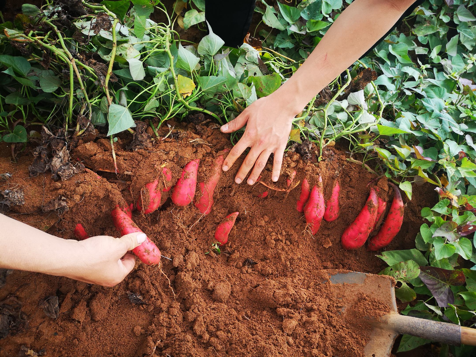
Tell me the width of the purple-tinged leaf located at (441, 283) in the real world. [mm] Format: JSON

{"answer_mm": 56}

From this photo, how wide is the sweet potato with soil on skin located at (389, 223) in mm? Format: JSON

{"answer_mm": 34}

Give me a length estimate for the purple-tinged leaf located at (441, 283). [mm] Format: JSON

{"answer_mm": 80}

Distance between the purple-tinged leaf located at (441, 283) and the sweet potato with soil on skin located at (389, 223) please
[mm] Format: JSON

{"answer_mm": 135}

